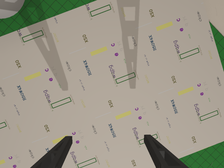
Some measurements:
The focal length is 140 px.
**Question:** Alignment to the sheet of paper at (112,84), two components please: lateral and vertical. Answer in cm.
**Answer:** right by 0.4, up by 4.6

**Question:** I need the approach-axis distance from the fingertips to the sheet of paper at (112,84). Answer in cm.
**Answer:** 3.9

